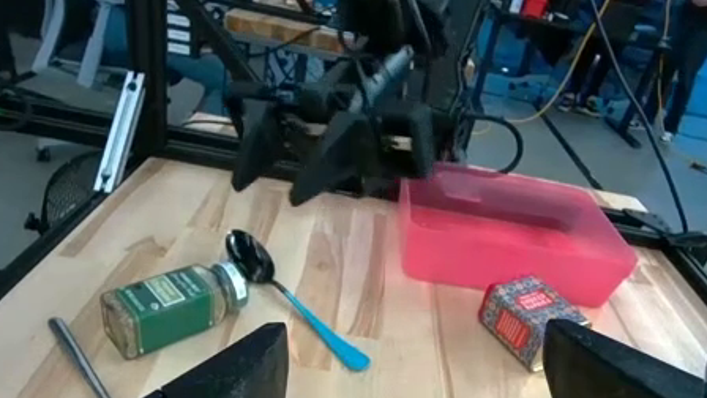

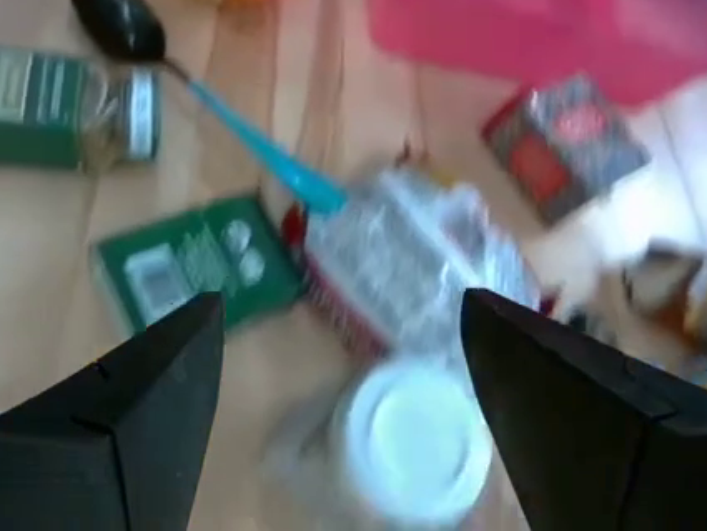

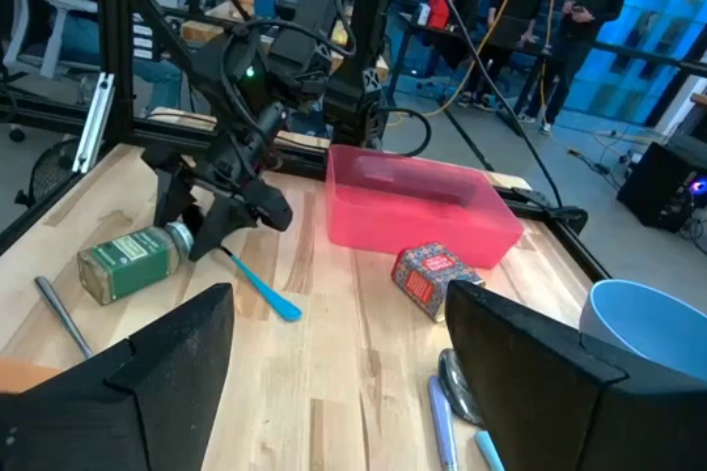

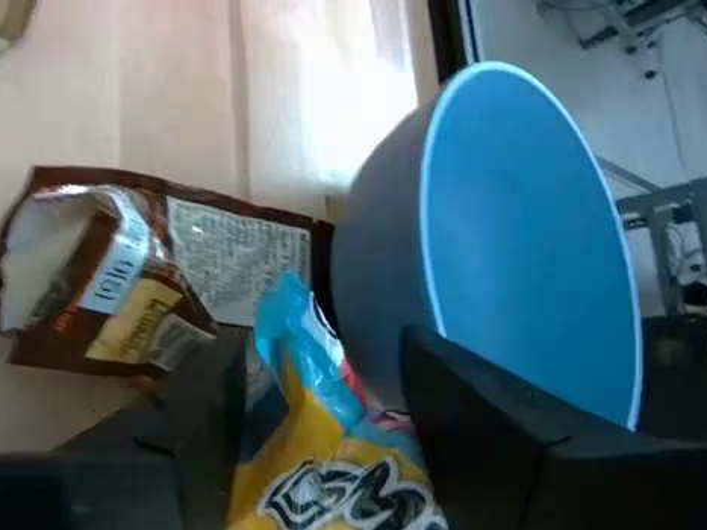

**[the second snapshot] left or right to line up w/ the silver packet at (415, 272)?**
right

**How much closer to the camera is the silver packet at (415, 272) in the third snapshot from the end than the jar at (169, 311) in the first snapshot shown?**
13.0 centimetres

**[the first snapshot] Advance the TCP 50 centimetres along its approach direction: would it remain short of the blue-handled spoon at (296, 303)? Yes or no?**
no

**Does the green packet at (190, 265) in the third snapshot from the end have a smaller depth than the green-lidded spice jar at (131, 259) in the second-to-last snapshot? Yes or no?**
yes

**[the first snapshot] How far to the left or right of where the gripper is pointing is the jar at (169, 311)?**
left by 17.0 centimetres

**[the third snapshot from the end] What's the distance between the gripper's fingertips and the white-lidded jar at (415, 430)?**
~6.3 centimetres

